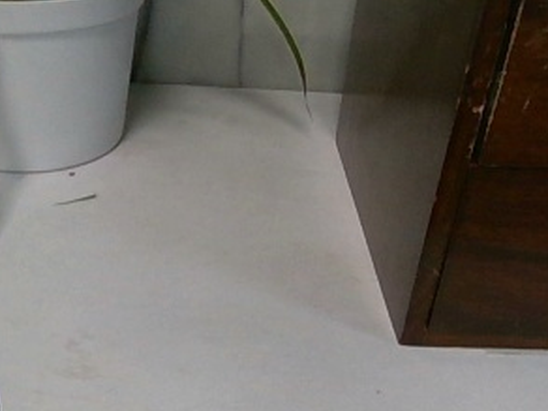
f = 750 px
Question: How much is the distance from the point at (111, 316) to the point at (124, 196) (mm)? Reply in plain English.
Answer: Around 140mm, point to point.

Question: need distance the point at (520, 350) to the point at (344, 366)
Use mm. Reply in plain English.
Answer: About 101mm apart.

Question: What's the depth to the point at (530, 0) (mm)? Reply in plain English.
Answer: Roughly 313mm.

Question: Please compute the straight-line distance between the point at (530, 0) and the point at (340, 14). Use mm. Reply in plain English.
Answer: Roughly 373mm in a straight line.

Question: Of the two, the point at (340, 14) and the point at (124, 196), which one is farther back? Reply in plain English.
Answer: Looks like the point at (340, 14).

Question: please estimate depth for the point at (344, 366)
Use mm. Reply in plain English.
Answer: It's 398mm away.

Question: How far from the camera would you say the point at (111, 316) is (mm)? Reply in plain English.
Answer: It's roughly 417mm from the lens.

